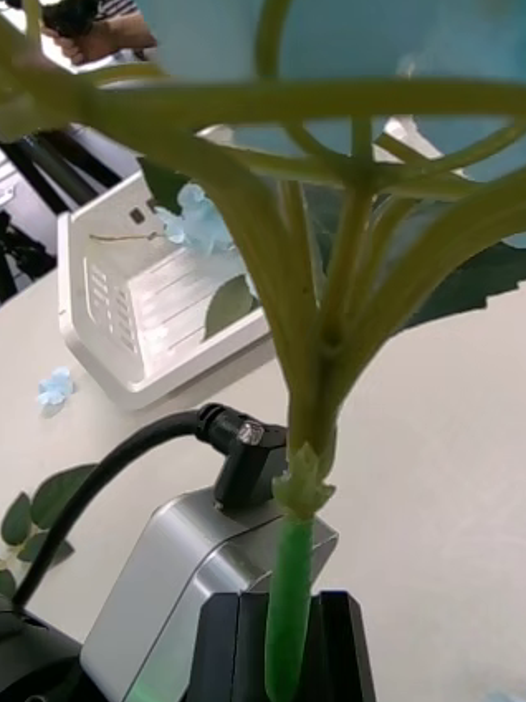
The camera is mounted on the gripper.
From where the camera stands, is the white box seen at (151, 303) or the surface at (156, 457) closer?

surface at (156, 457)

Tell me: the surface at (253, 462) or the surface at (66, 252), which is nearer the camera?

surface at (253, 462)

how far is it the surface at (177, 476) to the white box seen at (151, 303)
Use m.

0.253

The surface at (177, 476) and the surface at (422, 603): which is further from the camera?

surface at (177, 476)

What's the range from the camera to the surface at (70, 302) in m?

0.644

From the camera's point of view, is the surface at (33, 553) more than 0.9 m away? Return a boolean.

False

